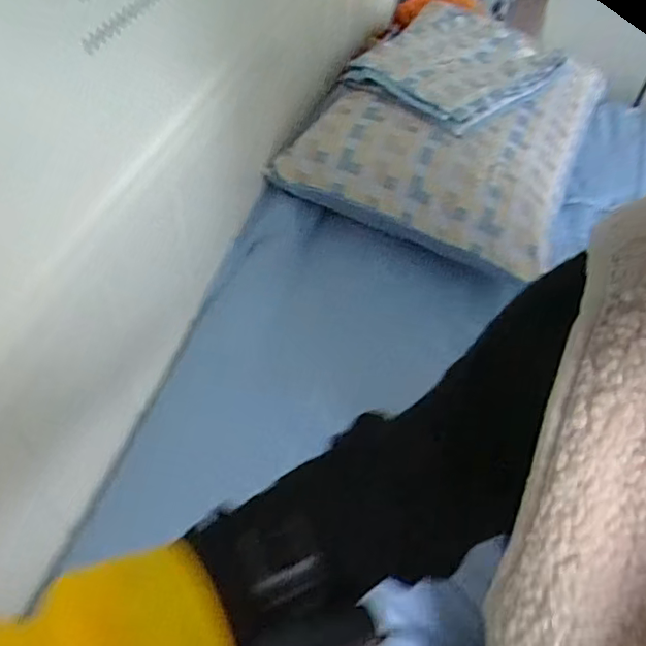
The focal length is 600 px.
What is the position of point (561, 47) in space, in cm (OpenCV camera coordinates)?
(43.8, -50.4, 109.4)

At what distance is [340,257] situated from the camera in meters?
0.915

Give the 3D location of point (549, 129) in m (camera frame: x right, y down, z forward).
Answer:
(0.374, -0.319, 0.985)

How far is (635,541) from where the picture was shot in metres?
0.205

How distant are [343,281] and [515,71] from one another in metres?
0.485

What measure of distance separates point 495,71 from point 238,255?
55.0 centimetres

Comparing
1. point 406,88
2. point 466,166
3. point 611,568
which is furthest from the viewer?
point 406,88

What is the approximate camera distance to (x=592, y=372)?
20.1 centimetres

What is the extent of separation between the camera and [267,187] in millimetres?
902

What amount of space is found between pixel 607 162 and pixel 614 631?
106.0 centimetres

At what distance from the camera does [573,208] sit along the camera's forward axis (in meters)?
1.015

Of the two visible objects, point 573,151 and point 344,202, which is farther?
point 573,151

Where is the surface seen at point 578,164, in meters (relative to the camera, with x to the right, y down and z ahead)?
(0.455, -0.282, 1.064)

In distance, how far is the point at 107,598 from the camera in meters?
0.309

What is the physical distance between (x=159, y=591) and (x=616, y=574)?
22.3 cm

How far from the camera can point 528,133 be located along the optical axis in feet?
3.083

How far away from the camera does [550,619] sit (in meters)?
0.212

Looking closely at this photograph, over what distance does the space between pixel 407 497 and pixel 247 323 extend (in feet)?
1.689

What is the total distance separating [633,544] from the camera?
8.06 inches

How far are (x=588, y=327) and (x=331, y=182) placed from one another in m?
0.705

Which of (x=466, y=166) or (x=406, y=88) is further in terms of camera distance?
(x=406, y=88)

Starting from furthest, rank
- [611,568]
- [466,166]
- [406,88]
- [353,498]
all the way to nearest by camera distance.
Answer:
[406,88], [466,166], [353,498], [611,568]

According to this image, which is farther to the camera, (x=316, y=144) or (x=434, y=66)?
(x=434, y=66)
